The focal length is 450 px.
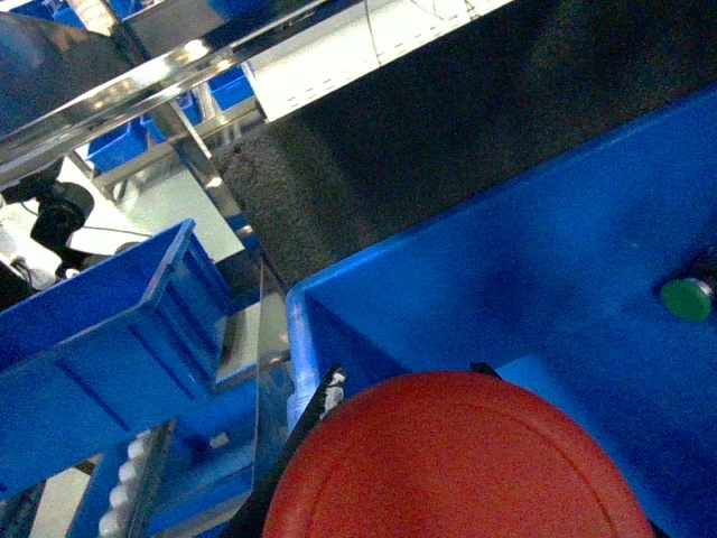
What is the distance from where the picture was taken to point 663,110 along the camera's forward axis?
0.34 metres

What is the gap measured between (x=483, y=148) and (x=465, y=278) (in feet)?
0.33

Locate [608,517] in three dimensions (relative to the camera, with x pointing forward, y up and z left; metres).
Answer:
(0.061, -0.032, -0.032)

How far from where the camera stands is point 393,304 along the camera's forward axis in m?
0.36

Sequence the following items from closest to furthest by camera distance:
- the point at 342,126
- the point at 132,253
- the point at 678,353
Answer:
the point at 342,126 → the point at 678,353 → the point at 132,253

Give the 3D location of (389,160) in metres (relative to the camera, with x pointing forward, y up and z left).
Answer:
(0.328, 0.086, -0.014)

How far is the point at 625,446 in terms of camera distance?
0.33 metres

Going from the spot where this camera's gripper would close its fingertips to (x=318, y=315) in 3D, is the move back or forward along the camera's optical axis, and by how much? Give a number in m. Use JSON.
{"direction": "forward", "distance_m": 0.236}

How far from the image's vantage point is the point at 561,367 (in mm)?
401

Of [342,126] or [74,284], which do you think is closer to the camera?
[342,126]

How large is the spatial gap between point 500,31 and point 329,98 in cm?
12.1

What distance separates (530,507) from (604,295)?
392 millimetres

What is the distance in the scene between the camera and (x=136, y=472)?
56.1 centimetres

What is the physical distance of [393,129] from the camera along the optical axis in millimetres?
318

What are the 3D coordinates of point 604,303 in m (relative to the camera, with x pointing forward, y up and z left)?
(0.413, -0.021, -0.214)

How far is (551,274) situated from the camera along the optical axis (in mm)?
384

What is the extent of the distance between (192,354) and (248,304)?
25.7cm

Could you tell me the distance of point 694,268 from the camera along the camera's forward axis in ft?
1.30

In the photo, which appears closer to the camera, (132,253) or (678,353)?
(678,353)

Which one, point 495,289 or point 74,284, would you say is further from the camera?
point 74,284

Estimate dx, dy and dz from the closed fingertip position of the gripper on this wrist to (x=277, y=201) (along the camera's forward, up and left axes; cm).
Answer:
(22.8, 7.9, 7.5)

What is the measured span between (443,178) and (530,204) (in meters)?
0.07

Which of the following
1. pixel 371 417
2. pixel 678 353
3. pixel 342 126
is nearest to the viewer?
pixel 371 417

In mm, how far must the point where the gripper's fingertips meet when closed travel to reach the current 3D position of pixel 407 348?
292

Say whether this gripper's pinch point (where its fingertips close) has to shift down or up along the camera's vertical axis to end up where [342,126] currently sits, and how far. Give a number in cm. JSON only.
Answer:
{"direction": "up", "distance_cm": 12.8}

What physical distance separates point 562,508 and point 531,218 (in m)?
0.32

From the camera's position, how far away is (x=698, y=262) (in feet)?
1.30
